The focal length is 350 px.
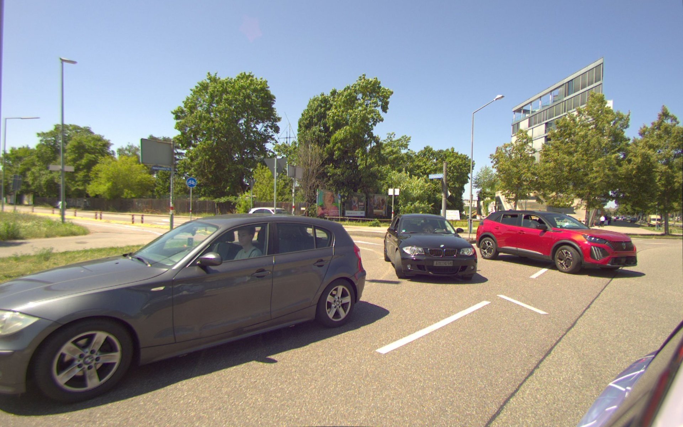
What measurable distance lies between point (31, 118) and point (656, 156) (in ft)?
181

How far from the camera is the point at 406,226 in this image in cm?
983

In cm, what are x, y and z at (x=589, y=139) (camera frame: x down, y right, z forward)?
(-614, 2307, 3224)

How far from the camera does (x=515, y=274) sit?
837 centimetres

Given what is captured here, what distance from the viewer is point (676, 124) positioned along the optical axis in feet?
117

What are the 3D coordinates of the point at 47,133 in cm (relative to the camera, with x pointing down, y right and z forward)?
(-1312, -5230, 6388)

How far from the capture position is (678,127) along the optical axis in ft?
110

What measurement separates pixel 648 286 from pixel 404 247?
4.83 meters

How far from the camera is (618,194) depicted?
33850mm

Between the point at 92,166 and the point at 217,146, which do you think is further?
the point at 92,166

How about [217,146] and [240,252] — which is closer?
[240,252]

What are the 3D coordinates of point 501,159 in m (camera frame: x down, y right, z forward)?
(-4.25, 14.57, 31.25)

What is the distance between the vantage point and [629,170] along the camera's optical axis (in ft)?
99.8

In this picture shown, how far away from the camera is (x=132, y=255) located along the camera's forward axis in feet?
12.5

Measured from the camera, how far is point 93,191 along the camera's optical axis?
2096 inches

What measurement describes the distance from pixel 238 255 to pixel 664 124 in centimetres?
4677

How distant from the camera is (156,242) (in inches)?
169

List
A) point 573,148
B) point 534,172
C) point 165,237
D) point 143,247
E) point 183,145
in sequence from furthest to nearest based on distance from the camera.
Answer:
point 183,145
point 573,148
point 534,172
point 165,237
point 143,247

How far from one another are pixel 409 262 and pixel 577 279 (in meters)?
3.80

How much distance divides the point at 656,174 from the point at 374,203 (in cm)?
2623

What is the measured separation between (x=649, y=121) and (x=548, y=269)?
3938 centimetres

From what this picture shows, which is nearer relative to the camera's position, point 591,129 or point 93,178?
point 591,129

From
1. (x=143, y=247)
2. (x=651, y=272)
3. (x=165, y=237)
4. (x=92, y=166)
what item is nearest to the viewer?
(x=143, y=247)
